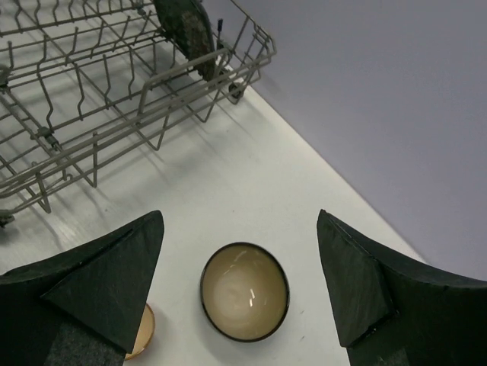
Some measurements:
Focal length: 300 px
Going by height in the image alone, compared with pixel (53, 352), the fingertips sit higher.
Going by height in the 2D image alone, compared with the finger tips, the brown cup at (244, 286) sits lower.
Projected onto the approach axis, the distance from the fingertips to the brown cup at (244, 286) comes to 8.5 centimetres.
